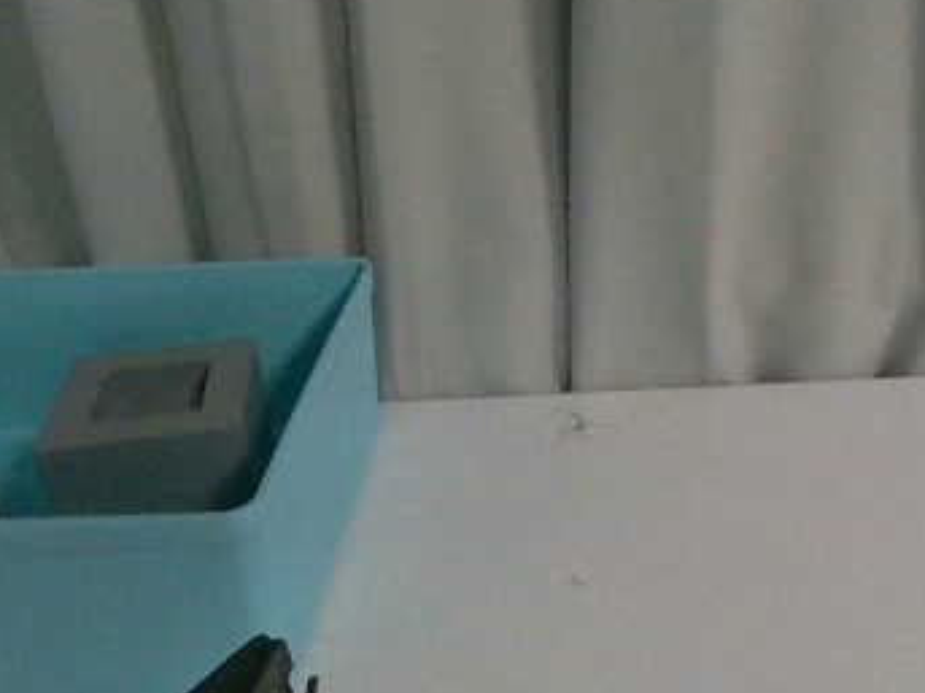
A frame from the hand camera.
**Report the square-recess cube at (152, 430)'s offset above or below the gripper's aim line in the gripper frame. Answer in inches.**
It's 7.2in down.

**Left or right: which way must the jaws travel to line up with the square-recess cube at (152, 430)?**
The square-recess cube at (152, 430)? left.

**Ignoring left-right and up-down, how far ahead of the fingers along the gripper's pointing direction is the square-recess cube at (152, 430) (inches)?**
Approximately 13.2in.

